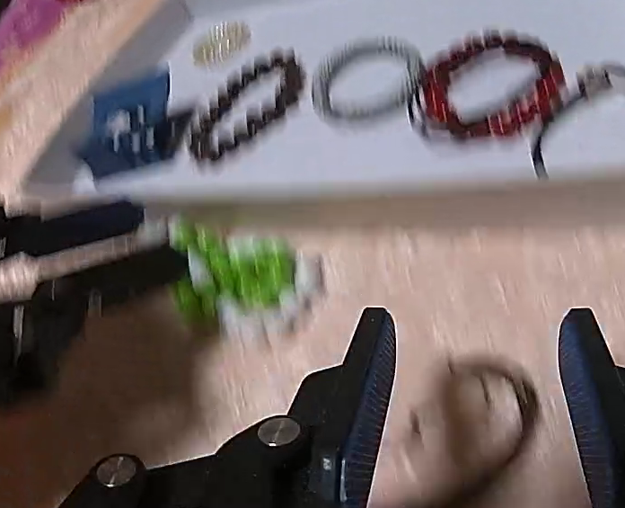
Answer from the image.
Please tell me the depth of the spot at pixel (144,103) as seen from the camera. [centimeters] Roughly 29.7 centimeters.
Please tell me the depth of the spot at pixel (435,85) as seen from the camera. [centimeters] Roughly 23.0 centimeters.
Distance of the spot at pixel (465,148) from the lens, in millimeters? Roughly 211 millimeters.
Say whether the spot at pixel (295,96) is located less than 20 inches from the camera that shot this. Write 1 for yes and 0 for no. 1
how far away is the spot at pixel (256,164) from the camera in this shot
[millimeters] Roughly 260 millimeters.
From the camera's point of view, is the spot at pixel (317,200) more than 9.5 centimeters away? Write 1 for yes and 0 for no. 1
